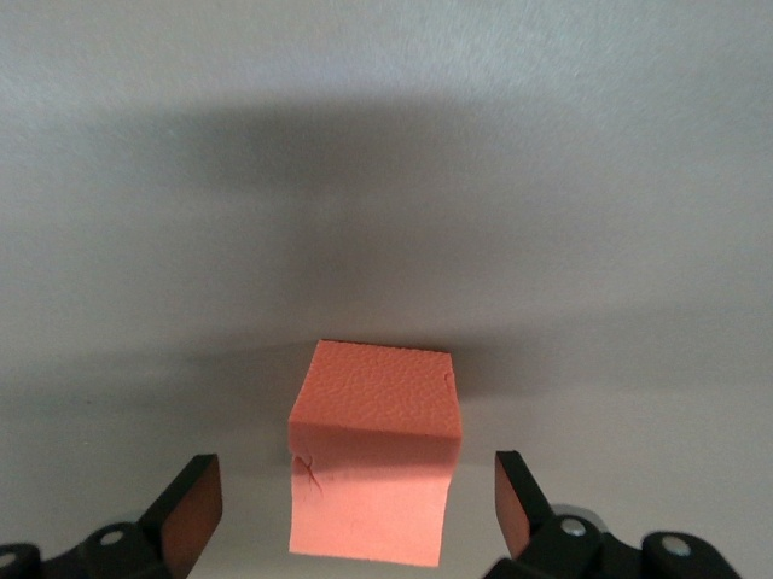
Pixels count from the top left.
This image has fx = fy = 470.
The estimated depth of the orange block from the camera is 6 inches.
